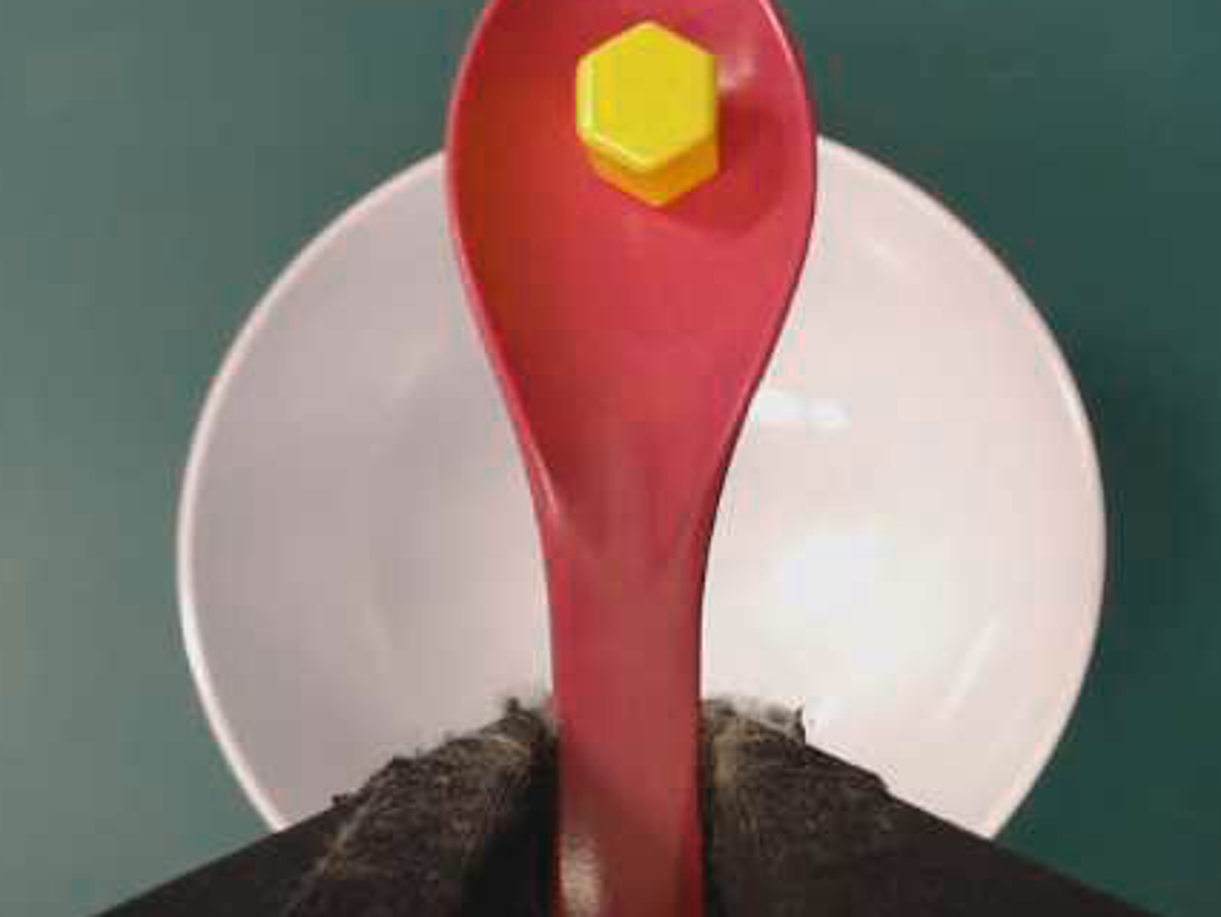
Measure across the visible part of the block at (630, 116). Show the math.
True span ≈ 1.2 cm
Opposite edges: (577, 116), (717, 116)
Span in pixels = 717 - 577 = 140 px
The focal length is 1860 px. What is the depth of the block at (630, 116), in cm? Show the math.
Depth = focal length * true span / span in pixels = 1860 * 1.2 / 140 = 15.9 cm
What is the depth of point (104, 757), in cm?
37.2
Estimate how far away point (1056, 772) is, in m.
0.365
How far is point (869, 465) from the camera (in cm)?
36.1
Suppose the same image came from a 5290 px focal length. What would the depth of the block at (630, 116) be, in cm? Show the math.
Depth = focal length * true span / span in pixels = 5290 * 1.2 / 140 = 45.3 cm
